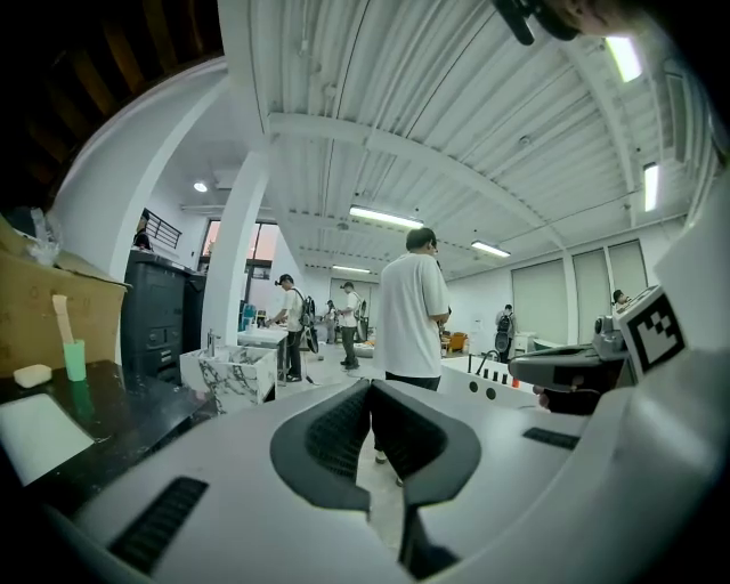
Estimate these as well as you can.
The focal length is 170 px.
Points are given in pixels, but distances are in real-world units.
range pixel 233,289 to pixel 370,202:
2.4 m
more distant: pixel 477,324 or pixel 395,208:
pixel 477,324
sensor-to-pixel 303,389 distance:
2.2 m
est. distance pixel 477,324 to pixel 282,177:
6.2 m
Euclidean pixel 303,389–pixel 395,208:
3.2 m
